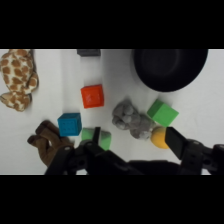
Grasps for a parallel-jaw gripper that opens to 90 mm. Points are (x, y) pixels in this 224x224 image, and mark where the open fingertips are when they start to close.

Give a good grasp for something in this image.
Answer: [[80, 97], [106, 94]]

